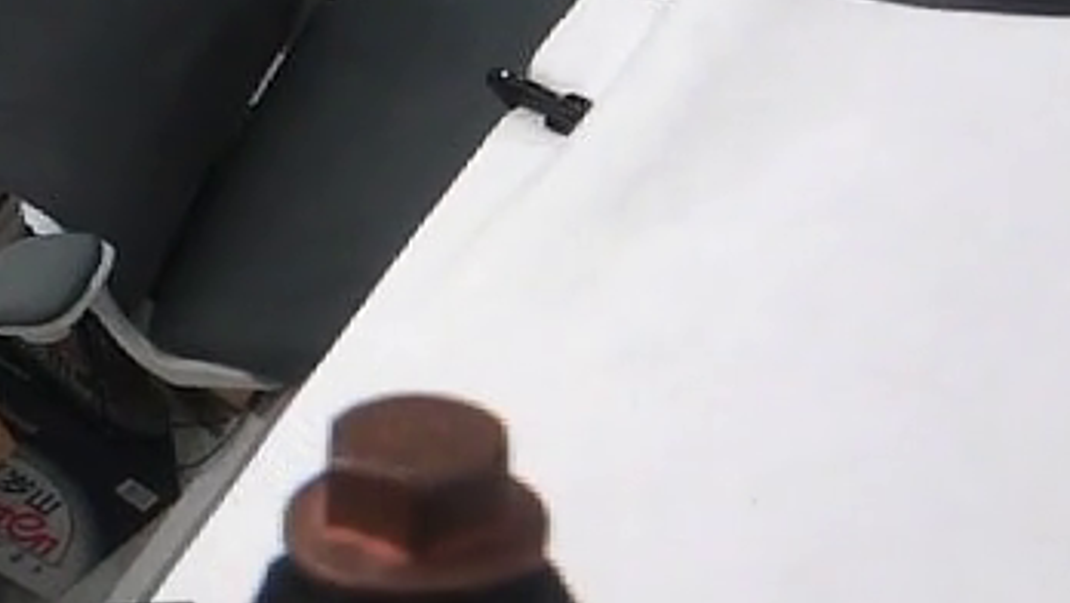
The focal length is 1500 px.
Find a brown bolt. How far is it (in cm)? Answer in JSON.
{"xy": [413, 512], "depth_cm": 10.7}
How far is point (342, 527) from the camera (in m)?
0.111
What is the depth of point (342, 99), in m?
1.521
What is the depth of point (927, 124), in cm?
57.8
